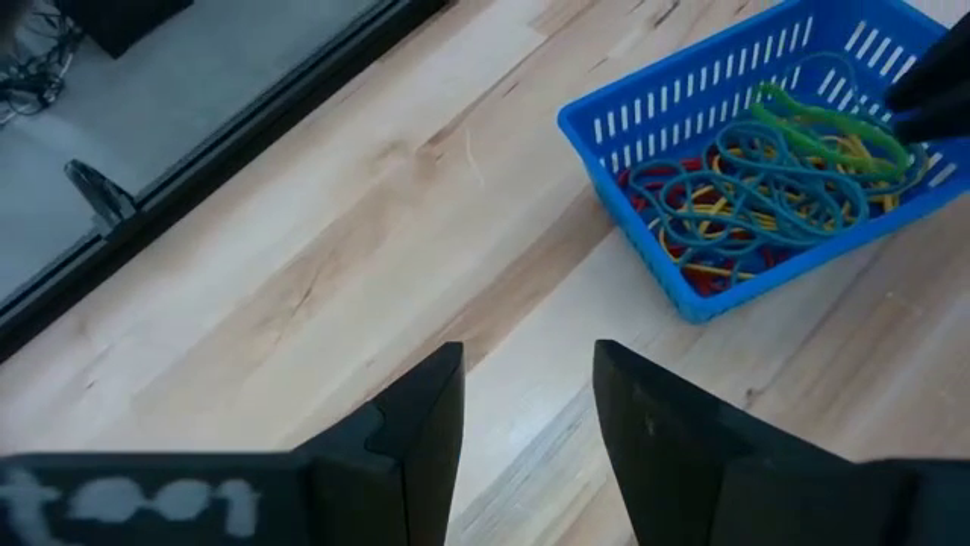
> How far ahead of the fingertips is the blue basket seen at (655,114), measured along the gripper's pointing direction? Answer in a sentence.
Looking down the gripper's axis, the fingertips are behind the blue basket seen at (655,114) by 156 millimetres.
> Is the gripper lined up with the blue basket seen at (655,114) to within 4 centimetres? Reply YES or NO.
NO
